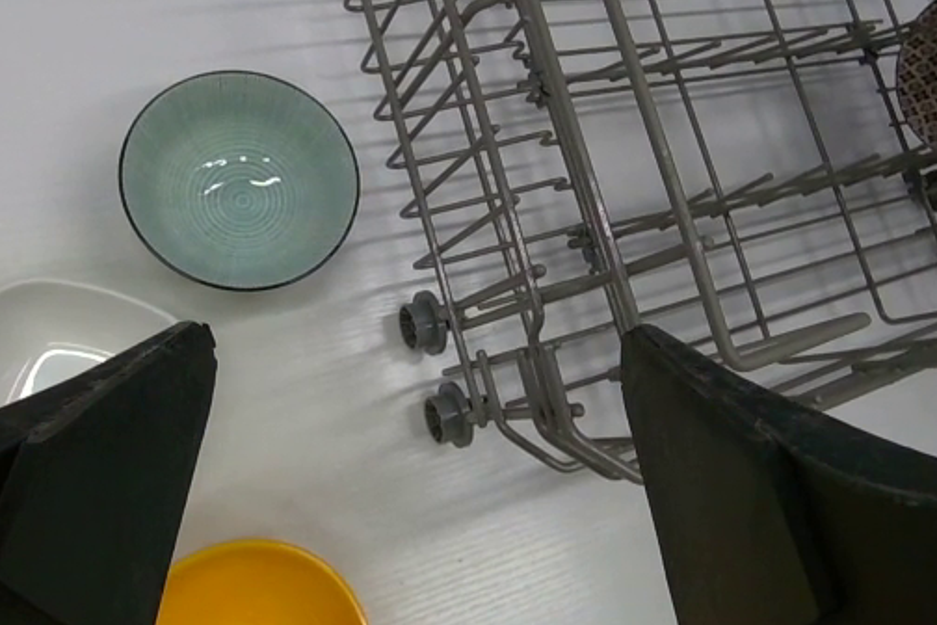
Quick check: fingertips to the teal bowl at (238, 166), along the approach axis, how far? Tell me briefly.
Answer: Approx. 19.3 centimeters.
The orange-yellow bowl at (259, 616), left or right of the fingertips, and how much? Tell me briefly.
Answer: Something like 8.0 centimeters left.
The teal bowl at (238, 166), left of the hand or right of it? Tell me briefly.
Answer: Should be left.
